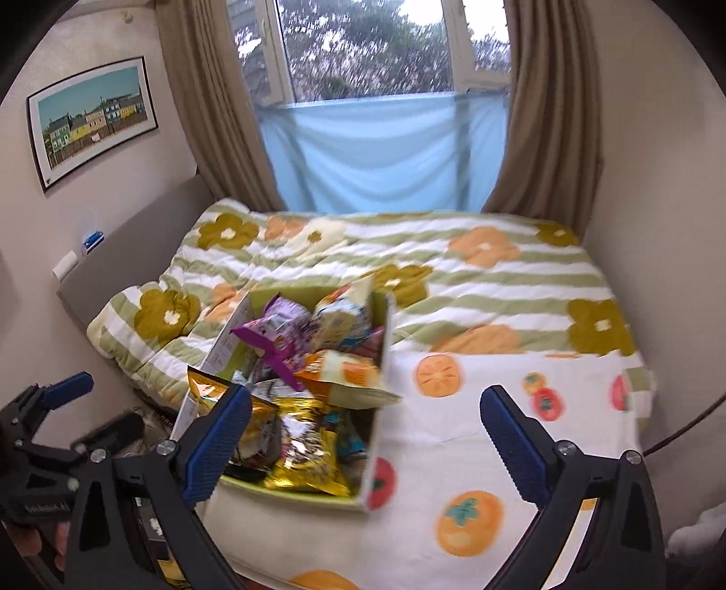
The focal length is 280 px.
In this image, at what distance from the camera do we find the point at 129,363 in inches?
27.70

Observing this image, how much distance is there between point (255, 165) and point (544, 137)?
147.7 centimetres

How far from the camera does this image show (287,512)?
0.29 metres

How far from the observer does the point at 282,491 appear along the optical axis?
9.52 inches

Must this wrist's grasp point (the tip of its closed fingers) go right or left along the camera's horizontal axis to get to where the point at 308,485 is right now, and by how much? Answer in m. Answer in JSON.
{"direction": "left", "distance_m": 0.057}

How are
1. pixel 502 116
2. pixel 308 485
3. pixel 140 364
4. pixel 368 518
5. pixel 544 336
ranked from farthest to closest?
pixel 502 116 → pixel 140 364 → pixel 544 336 → pixel 368 518 → pixel 308 485

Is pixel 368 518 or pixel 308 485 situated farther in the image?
pixel 368 518

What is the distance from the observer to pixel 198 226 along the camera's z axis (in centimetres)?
113.9

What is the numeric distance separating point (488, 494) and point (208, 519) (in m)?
0.40

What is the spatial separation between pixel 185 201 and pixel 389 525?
1589mm

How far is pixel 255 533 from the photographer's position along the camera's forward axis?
0.27 m

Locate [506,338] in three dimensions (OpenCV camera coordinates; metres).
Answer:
(0.384, 0.075, 0.675)

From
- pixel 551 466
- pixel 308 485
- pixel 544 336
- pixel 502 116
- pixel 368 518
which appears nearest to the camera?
pixel 551 466

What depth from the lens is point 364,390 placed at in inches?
10.32

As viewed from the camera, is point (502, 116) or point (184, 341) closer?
point (184, 341)

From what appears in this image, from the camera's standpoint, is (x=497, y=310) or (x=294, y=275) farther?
(x=294, y=275)

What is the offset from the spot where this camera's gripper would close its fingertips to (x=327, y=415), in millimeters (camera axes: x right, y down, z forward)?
(-42, 83, 167)

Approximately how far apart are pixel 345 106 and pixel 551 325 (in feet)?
4.39

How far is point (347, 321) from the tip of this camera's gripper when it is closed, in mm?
206

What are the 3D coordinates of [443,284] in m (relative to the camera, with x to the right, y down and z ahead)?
(0.256, -0.082, 0.861)

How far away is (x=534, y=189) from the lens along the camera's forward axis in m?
1.09

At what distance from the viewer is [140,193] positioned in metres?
0.94

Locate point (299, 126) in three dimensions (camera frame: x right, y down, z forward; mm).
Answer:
(-348, -996, 1242)

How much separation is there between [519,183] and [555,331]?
818mm

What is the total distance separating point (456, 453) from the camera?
329 mm

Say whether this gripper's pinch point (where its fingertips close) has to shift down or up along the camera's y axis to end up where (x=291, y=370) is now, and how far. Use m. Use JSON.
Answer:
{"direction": "down", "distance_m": 0.040}

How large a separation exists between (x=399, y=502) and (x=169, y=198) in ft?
5.09
